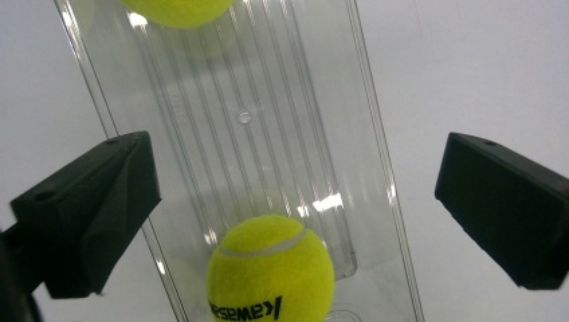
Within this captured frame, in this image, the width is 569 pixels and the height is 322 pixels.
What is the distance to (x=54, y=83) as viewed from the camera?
0.157 meters

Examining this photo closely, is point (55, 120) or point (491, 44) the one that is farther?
point (491, 44)

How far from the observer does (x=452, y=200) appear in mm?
88

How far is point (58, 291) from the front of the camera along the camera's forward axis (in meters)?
0.059

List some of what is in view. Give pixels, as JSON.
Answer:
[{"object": "clear tray", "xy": [282, 121]}]

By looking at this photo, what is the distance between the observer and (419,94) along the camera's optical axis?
19.4 centimetres

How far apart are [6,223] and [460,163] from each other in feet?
0.738

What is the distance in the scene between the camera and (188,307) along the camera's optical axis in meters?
0.188

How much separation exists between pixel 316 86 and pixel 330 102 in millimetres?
14

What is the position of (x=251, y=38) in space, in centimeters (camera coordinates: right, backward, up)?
(-1.9, -17.1, 7.2)

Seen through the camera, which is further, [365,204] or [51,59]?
[365,204]

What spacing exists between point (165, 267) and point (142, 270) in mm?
13

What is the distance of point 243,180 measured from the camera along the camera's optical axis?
182 millimetres

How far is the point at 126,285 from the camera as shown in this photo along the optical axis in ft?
0.585

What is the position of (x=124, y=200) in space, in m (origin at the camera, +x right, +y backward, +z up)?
(-0.040, -0.072, -0.010)

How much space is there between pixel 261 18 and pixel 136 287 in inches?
7.11

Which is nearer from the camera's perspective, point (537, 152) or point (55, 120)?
point (55, 120)

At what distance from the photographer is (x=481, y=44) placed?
0.197 metres
